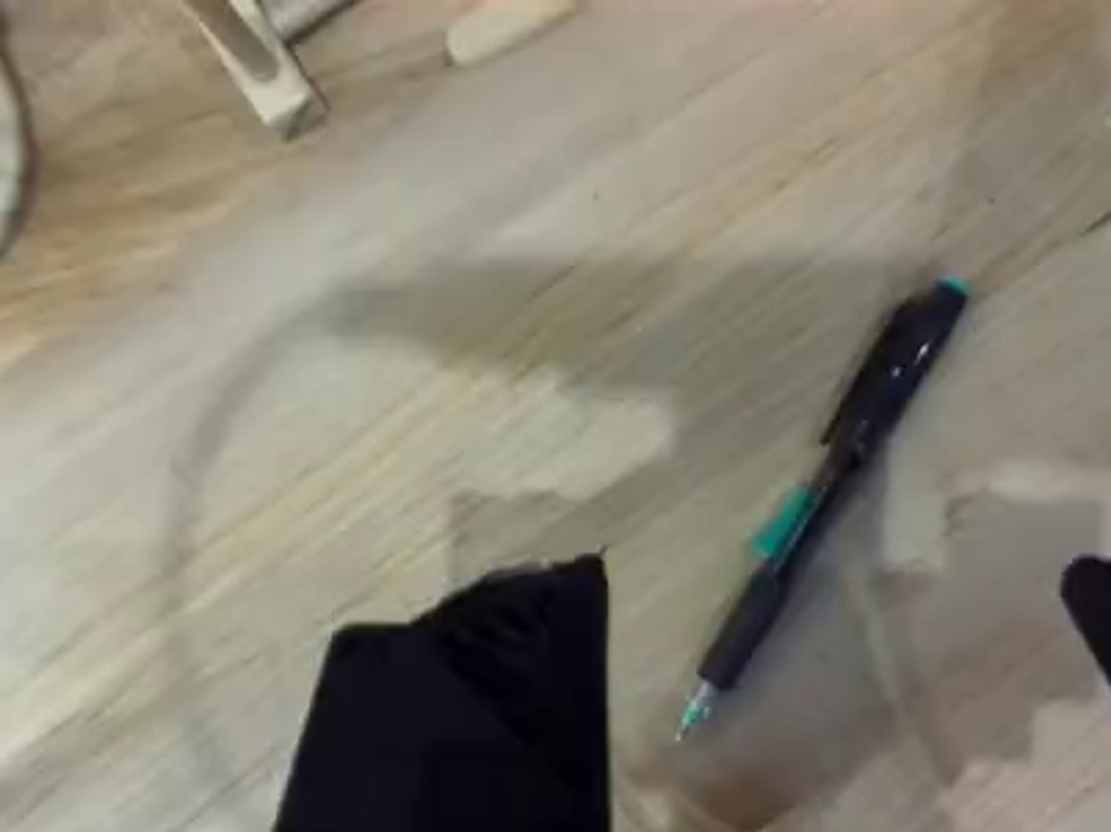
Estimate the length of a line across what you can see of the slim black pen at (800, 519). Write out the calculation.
Physical size ≈ 12.8 cm
Edges: (702, 680), (947, 280)
Apparent size = √((947 − 702)² + (680 − 280)²) = 469 px
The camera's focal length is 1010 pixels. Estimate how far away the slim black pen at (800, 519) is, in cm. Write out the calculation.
Distance = focal length × physical size / apparent size = 1010 × 12.8 / 469 = 27.6 cm
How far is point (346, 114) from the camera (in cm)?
28.0
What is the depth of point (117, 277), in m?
0.282
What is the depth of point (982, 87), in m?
0.279
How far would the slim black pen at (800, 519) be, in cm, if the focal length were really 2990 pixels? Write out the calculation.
Distance = focal length × physical size / apparent size = 2990 × 12.8 / 469 = 81.6 cm
